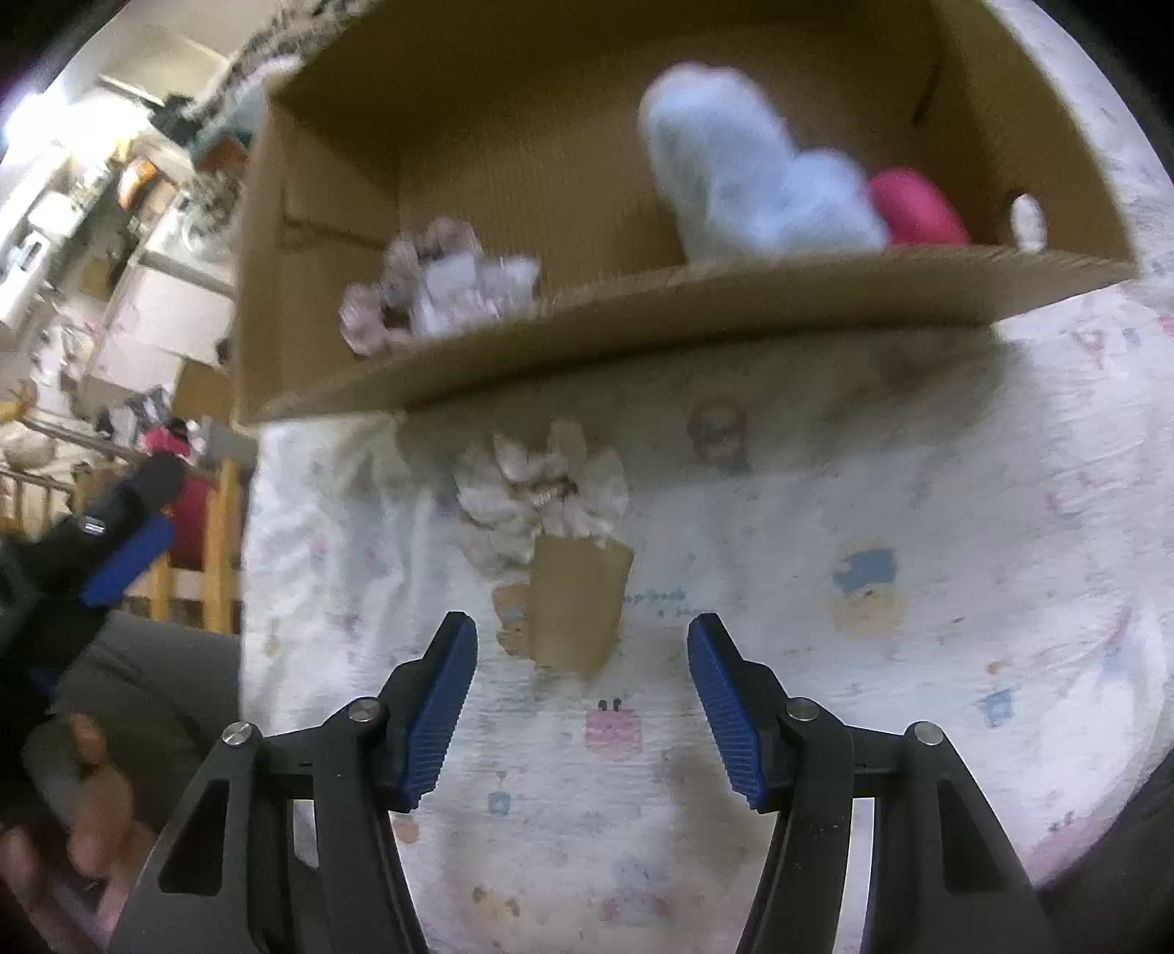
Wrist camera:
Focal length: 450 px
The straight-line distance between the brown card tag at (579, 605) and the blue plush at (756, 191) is 5.3 in.
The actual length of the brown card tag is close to 1.8 in.
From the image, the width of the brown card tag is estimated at 1.3 in.
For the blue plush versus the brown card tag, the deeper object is the brown card tag.
